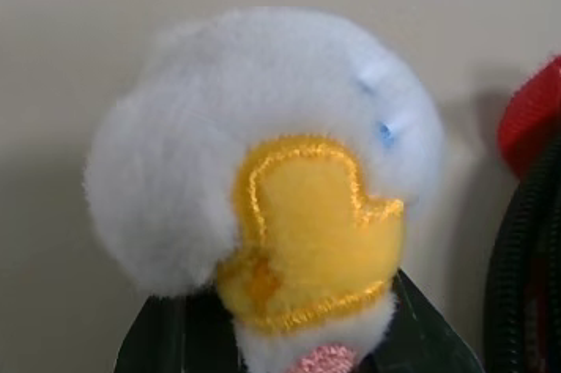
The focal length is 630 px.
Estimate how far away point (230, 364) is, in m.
0.063
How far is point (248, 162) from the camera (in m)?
0.064
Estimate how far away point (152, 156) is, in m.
0.066
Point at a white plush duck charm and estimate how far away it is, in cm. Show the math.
Location: (263, 173)
Opposite edges: (87, 191), (391, 280)
Apparent size = sqrt((391 - 87)**2 + (280 - 191)**2) = 317 px
True size ~ 3.4 cm
Depth = focal length * true size / apparent size = 630 * 3.4 / 317 = 6.8 cm
